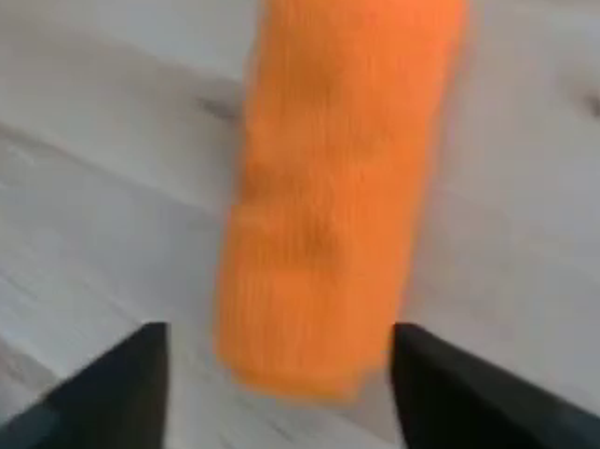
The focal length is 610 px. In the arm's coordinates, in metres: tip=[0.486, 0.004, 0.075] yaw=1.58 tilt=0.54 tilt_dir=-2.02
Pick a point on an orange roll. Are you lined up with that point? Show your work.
Orange roll: at (362, 15)
Going straight down, the gripper lands at: (350, 303)
Error right in the picture ≈ 0.002 m
Error up in the picture ≈ 0.066 m
Picture right, in the arm's axes = (cos(yaw), sin(yaw)) = (cos(1.58), sin(1.58)) = (-0.009, 1.000)
Picture up, in the arm's axes = (-sin(yaw), cos(yaw)) = (-1.000, -0.009)
Move = error right · picture right + error up · picture up = 0.002 · (-0.009, 1.000) + 0.066 · (-1.000, -0.009) = (-0.066, 0.001) m
New position = tip + move = (0.486, 0.004) + (-0.066, 0.001) = (0.420, 0.005) m
Distance to move = √((-0.066)² + 0.001²) = 0.066 m
Lined up (within 0.02 m)? 0.066 ≥ 0.02, so no
